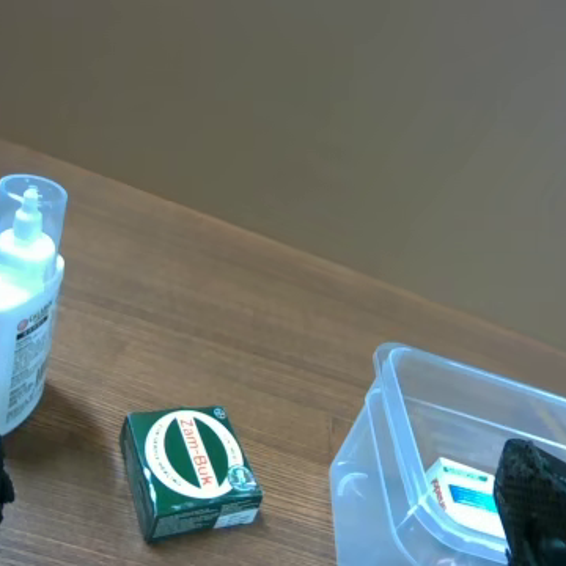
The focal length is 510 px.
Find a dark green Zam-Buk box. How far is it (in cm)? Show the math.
Pixel: (195, 489)
Edges: (180, 409), (202, 528)
Span in pixels = √((202 − 180)² + (528 − 409)²) = 121 px
Physical span ≈ 6.5 cm
Depth = focal length × physical span / span in pixels = 510 × 6.5 / 121 = 27.4 cm
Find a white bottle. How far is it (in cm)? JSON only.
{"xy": [18, 283], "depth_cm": 23.0}
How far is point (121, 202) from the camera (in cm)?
57.6
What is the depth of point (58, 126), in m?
0.594
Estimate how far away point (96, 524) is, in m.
0.253
